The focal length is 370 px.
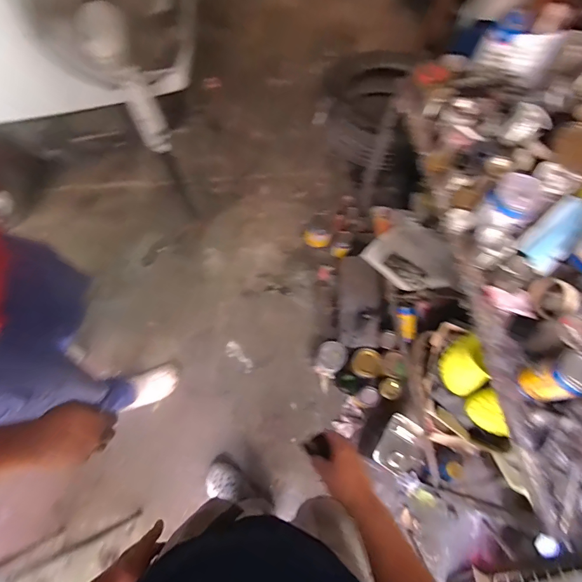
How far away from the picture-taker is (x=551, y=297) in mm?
784

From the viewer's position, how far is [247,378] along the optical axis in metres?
1.479

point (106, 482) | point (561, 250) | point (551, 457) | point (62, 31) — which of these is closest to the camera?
point (551, 457)

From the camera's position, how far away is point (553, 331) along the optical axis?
0.724 meters

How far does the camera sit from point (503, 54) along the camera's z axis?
36.16 inches

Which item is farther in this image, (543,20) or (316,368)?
(316,368)

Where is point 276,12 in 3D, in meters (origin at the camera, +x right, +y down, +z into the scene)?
(-0.083, -1.541, 2.030)

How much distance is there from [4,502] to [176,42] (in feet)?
5.795

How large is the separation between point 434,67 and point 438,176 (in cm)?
36.5

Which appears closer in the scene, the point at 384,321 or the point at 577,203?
the point at 577,203

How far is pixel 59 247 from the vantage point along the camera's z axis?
1698 millimetres

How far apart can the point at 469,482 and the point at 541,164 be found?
1.090 m

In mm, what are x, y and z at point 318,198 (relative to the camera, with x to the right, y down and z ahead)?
(130, -433, 1721)

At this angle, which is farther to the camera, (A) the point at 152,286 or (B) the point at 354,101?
(B) the point at 354,101

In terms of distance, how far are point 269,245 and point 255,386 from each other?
0.627 metres

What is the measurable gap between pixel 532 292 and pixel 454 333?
33.7 cm

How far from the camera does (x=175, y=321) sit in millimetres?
1578

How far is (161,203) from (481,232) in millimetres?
1399

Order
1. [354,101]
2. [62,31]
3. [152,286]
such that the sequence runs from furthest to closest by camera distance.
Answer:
[354,101] → [152,286] → [62,31]

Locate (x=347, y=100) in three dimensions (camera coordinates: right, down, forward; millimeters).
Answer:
(327, -1095, 2111)

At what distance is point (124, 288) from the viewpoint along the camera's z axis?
159.5 centimetres

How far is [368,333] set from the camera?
4.655 feet

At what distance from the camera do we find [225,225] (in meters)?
1.700
